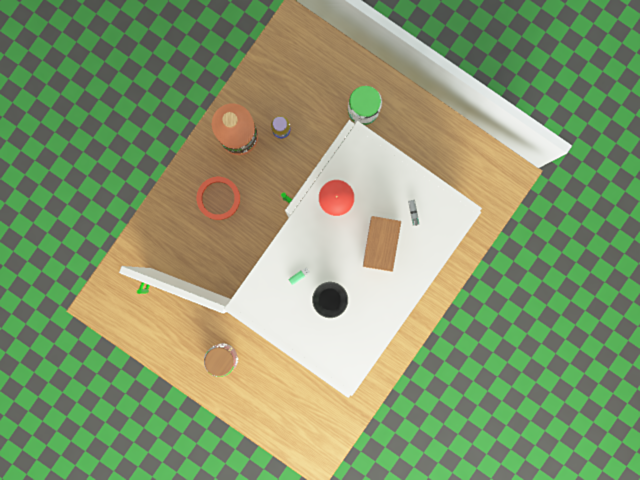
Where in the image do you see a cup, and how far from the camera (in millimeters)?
(330,300), 2507 millimeters

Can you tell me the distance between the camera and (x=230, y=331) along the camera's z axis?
2.949 meters

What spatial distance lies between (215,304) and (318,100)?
670 millimetres

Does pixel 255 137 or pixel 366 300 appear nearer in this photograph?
pixel 366 300

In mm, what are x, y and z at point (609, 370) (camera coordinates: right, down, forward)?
(871, 392, 3859)

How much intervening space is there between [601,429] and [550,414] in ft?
0.523

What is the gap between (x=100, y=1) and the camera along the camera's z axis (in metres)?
3.893

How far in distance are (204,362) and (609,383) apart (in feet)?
5.019

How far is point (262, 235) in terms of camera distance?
9.697ft

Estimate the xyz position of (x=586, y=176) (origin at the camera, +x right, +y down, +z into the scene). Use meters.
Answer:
(0.805, -0.192, 3.877)

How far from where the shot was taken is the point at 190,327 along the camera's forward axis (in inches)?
116.10

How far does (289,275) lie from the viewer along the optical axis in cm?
251.2

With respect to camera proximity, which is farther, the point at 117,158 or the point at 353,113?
the point at 117,158

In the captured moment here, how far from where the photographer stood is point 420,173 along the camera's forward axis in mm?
2518

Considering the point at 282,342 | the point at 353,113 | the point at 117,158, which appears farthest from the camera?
the point at 117,158

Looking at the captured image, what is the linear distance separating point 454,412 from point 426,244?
1447mm

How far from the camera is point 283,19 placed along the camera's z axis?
2972mm

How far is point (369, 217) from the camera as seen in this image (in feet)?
8.254
